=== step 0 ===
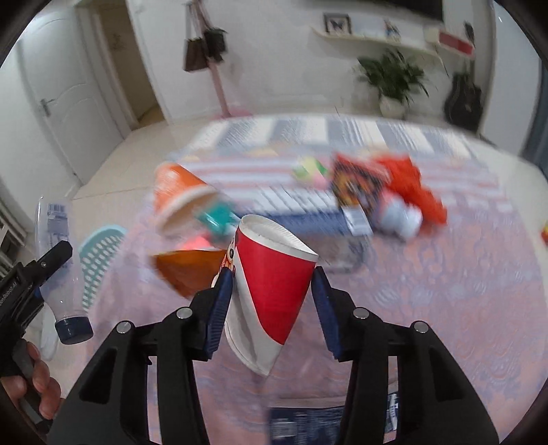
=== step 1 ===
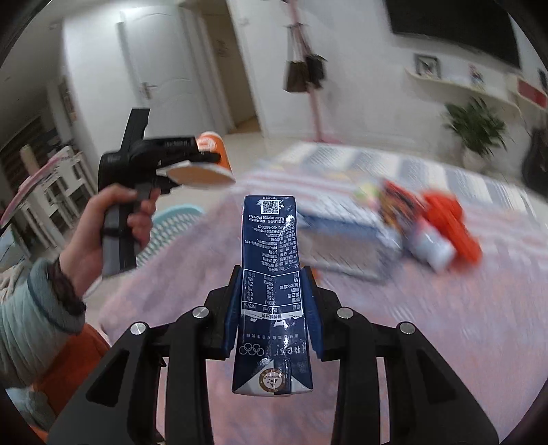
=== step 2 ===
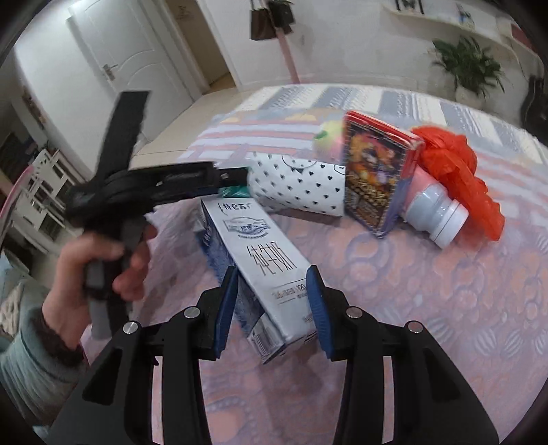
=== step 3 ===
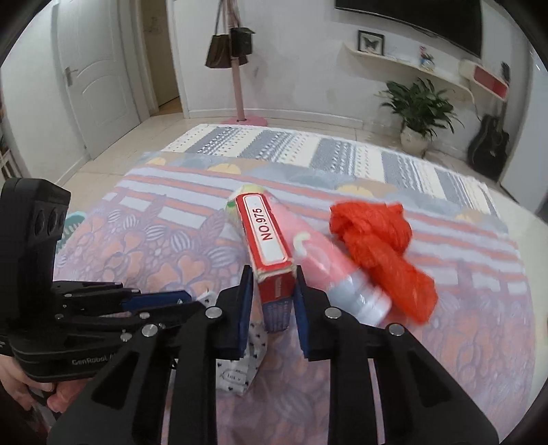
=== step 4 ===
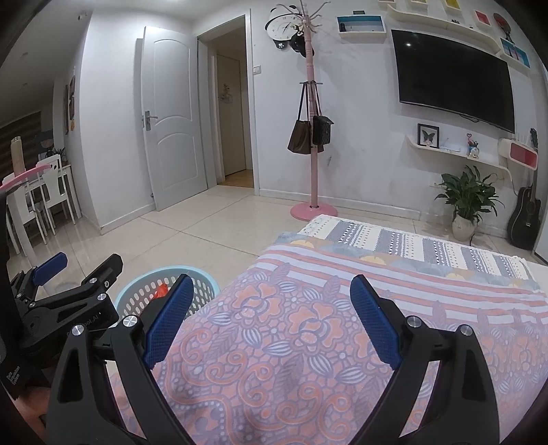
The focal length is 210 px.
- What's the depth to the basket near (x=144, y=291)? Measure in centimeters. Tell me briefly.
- Approximately 46.1 cm.
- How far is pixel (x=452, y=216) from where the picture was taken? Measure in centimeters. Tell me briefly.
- 124.4 cm, roughly.
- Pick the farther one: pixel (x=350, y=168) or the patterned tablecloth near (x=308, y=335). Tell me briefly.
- Pixel (x=350, y=168) is deeper.
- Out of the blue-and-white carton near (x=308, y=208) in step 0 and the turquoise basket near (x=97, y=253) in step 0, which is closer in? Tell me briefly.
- The blue-and-white carton is nearer the lens.
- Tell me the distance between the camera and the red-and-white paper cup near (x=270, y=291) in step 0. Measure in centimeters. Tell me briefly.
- About 10.2 cm.
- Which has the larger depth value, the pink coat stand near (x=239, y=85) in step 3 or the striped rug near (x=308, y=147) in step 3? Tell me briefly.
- It's the pink coat stand.
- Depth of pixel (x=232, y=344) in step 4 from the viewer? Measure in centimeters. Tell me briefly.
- Close to 23.8 cm.
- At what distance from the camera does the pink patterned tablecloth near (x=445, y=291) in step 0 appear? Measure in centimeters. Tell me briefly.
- Its depth is about 17.5 cm.
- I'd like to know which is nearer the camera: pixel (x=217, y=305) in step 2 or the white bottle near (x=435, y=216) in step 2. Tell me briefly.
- Pixel (x=217, y=305) in step 2 sits closer.
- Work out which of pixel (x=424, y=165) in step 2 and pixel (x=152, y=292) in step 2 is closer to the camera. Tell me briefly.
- Pixel (x=424, y=165) in step 2 is nearer the lens.
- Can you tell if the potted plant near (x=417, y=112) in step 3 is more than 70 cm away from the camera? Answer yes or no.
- Yes.
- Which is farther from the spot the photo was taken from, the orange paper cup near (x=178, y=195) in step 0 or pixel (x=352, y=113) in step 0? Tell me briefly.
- I think pixel (x=352, y=113) in step 0.
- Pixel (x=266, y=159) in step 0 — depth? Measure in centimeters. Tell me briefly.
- I'd say 36.2 cm.
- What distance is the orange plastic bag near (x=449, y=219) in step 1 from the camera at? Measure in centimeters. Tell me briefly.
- Around 18.7 cm.
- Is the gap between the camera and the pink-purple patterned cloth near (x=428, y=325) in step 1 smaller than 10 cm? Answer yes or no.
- No.
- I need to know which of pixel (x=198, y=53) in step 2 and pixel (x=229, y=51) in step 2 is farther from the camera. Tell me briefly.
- I'd go with pixel (x=198, y=53) in step 2.
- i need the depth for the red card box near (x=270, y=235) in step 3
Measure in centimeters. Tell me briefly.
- 11.1 cm, roughly.
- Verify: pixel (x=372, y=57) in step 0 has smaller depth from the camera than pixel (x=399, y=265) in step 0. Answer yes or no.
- No.
